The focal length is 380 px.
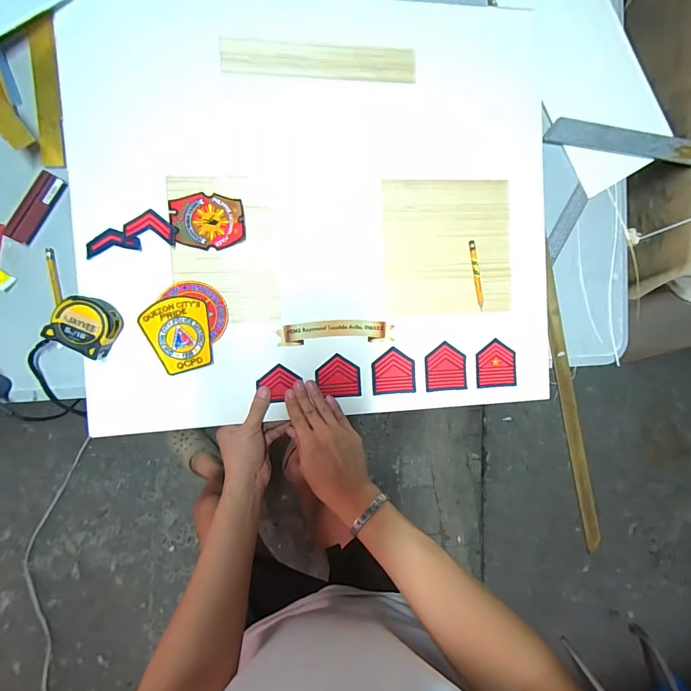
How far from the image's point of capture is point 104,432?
1.664 feet

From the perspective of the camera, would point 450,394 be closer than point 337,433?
No

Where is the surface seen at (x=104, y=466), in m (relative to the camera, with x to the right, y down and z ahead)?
(-0.730, 0.368, 1.150)

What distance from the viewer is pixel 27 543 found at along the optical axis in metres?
1.141

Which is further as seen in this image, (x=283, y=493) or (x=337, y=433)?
(x=283, y=493)

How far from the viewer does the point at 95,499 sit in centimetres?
115.3

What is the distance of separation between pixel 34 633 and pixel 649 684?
2.198 meters

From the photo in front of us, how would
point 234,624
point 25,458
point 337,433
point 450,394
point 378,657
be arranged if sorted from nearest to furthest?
point 378,657 < point 234,624 < point 337,433 < point 450,394 < point 25,458

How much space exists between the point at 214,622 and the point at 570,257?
2.189 ft

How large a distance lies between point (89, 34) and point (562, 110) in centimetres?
66.2

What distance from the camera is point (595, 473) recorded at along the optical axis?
148.0cm

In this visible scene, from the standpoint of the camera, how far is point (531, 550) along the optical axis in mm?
1425

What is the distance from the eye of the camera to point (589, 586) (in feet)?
4.787

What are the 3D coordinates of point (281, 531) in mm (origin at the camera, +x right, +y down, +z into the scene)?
(-215, 619, 1267)

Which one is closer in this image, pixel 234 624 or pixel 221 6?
pixel 234 624

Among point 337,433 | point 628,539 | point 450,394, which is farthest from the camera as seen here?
point 628,539

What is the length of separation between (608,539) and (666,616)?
1.231ft

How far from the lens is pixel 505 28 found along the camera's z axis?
0.580 metres

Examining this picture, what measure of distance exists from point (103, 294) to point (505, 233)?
0.575 metres

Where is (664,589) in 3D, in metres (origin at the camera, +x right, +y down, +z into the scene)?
(1.257, 0.961, 1.497)

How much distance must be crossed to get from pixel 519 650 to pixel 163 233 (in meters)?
0.586

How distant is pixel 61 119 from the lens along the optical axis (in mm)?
480

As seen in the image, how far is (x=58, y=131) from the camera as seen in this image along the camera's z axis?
18.97 inches
